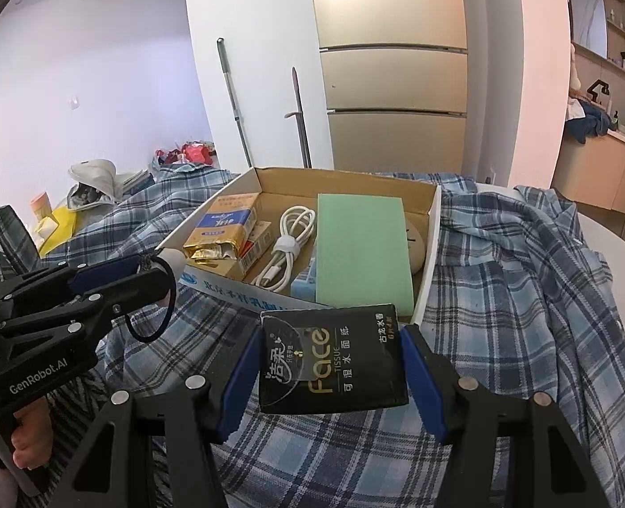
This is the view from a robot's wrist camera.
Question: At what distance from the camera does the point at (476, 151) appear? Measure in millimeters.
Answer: That's 1274 millimetres.

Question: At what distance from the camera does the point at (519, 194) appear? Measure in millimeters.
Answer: That's 320 millimetres.

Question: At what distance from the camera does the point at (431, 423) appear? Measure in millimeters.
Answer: That's 67 millimetres.

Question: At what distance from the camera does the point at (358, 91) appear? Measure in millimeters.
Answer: That's 840 millimetres.

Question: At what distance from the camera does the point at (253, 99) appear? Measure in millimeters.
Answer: That's 1430 millimetres.

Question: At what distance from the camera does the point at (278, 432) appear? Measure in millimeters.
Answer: That's 142 millimetres.

